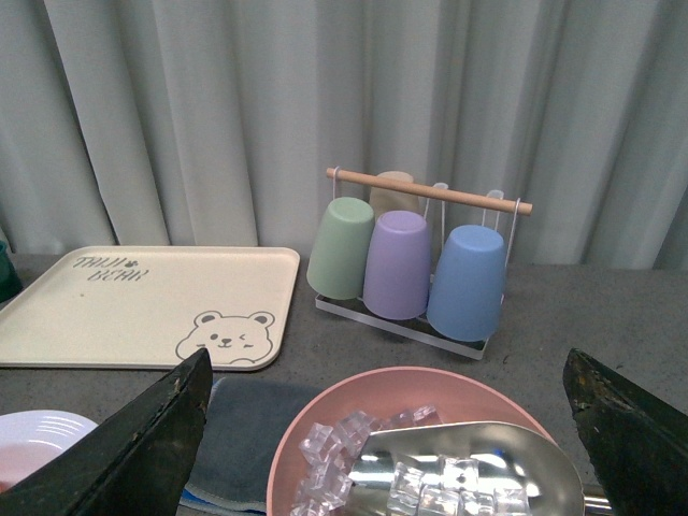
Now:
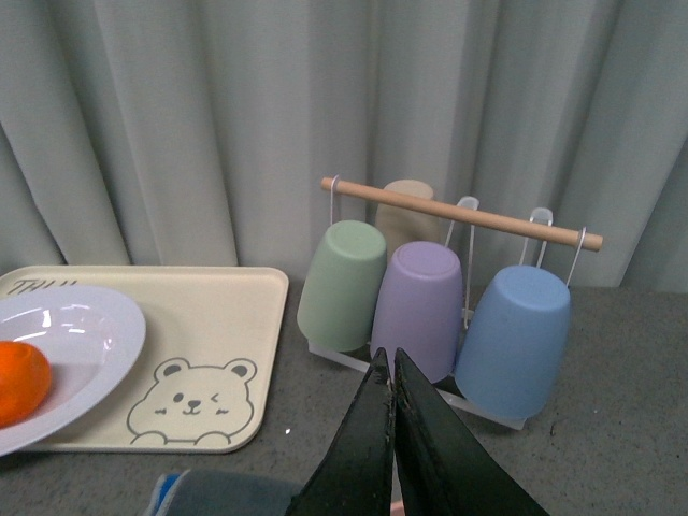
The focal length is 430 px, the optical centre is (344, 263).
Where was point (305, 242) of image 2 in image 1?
[314, 224]
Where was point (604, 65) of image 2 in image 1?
[552, 81]
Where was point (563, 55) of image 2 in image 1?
[514, 73]
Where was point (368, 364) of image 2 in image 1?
[363, 315]
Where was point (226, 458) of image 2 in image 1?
[252, 375]
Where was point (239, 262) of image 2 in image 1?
[259, 242]
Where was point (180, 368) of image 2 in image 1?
[214, 317]
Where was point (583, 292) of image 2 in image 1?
[544, 268]
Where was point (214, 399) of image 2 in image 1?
[242, 338]
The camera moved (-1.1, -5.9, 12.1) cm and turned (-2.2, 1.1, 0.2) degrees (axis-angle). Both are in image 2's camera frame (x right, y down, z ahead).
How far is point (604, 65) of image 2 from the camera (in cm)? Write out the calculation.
In image 1: (552, 81)
Lens distortion: small
With the camera's turn undone = (552, 81) rotated by (2.2, -1.1, -0.2) degrees = (545, 62)
Parallax in x = 545 - 604 = -59 px
Pixels from centre = 545 - 344 = 201 px
Depth = (focal length * move right - pixels from centre * move ahead) / parallax = (430 * (-1.1) - 201 * 12.1) / (-59) = (-473 - 2432.1) / (-59) = -2905.1 / (-59) = 49.2 cm
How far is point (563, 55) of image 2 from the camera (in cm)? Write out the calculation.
In image 1: (514, 73)
Lens distortion: small
With the camera's turn undone = (514, 73) rotated by (2.2, -1.1, -0.2) degrees = (507, 54)
Parallax in x = 507 - 563 = -56 px
Pixels from centre = 507 - 344 = 163 px
Depth = (focal length * move right - pixels from centre * move ahead) / parallax = (430 * (-1.1) - 163 * 12.1) / (-56) = (-473 - 1972.3) / (-56) = -2445.3 / (-56) = 43.7 cm
